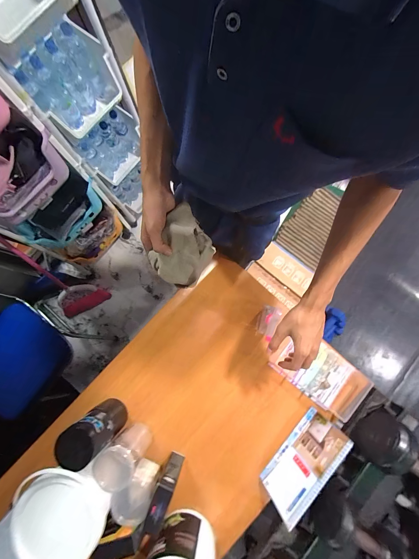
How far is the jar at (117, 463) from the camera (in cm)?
67.6
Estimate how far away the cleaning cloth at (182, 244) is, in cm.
49.1
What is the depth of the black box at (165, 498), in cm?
65.6
